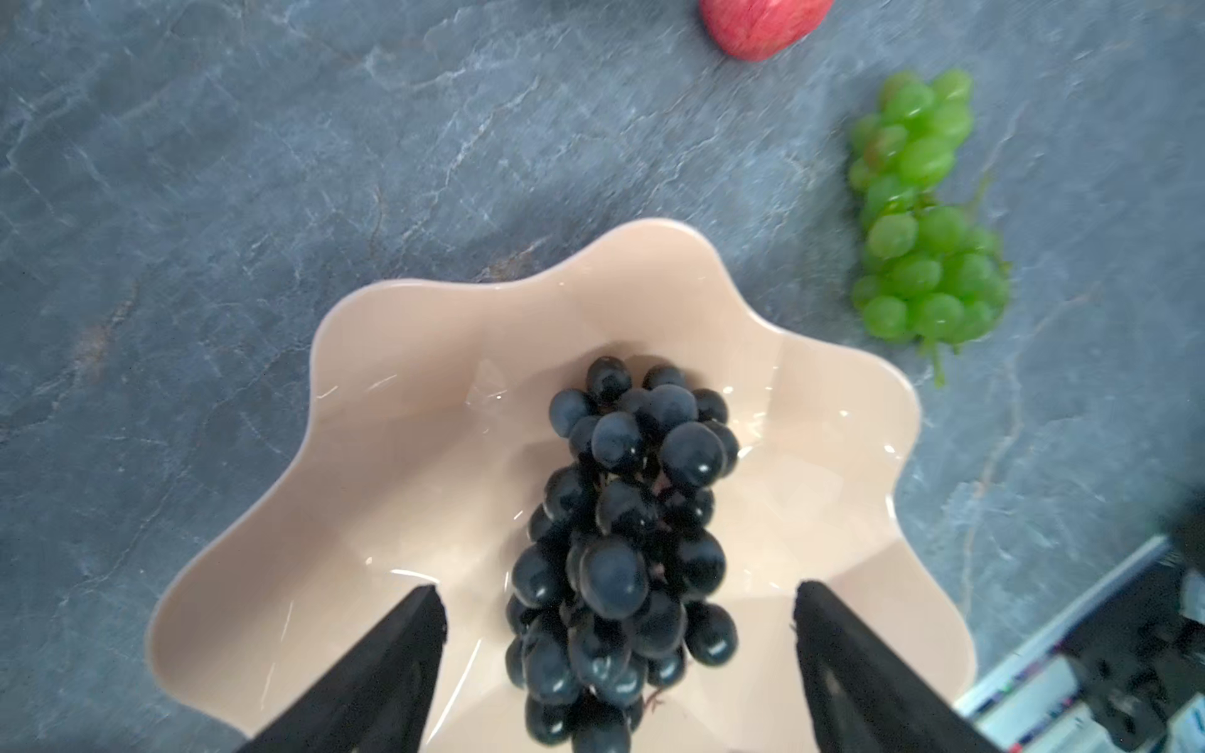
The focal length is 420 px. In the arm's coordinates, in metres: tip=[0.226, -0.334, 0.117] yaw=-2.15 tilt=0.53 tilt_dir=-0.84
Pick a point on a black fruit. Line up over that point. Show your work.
Black fruit: pixel (692, 456)
Spot straight below the gripper: (594, 580)
Gap right in the picture ≈ 0.029 m
Gap up in the picture ≈ 0.029 m
Picture right, in the arm's axes = (cos(yaw), sin(yaw)) = (cos(-2.15), sin(-2.15)) = (-0.547, -0.837)
Picture up, in the arm's axes = (-sin(yaw), cos(yaw)) = (0.837, -0.547)
Move = gap right × picture right + gap up × picture up = 0.029 × (-0.547, -0.837) + 0.029 × (0.837, -0.547) = (0.008, -0.040) m
New position = tip + move = (0.226, -0.334) + (0.008, -0.040) = (0.234, -0.374) m
Distance to move = √(0.008² + (-0.040)²) = 0.041 m
Lined up already (within 0.02 m)? 0.041 ≥ 0.02, so no
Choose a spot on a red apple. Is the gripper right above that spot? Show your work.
Red apple: pixel (755, 29)
Spot straight below the gripper: (594, 580)
Gap right in the picture ≈ 0.076 m
Gap up in the picture ≈ 0.189 m
Picture right, in the arm's axes = (cos(yaw), sin(yaw)) = (cos(-2.15), sin(-2.15)) = (-0.547, -0.837)
Picture up, in the arm's axes = (-sin(yaw), cos(yaw)) = (0.837, -0.547)
Move = gap right × picture right + gap up × picture up = 0.076 × (-0.547, -0.837) + 0.189 × (0.837, -0.547) = (0.117, -0.167) m
New position = tip + move = (0.226, -0.334) + (0.117, -0.167) = (0.343, -0.501) m
Distance to move = √(0.117² + (-0.167)²) = 0.204 m
Lined up (within 0.02 m)? 0.204 ≥ 0.02, so no
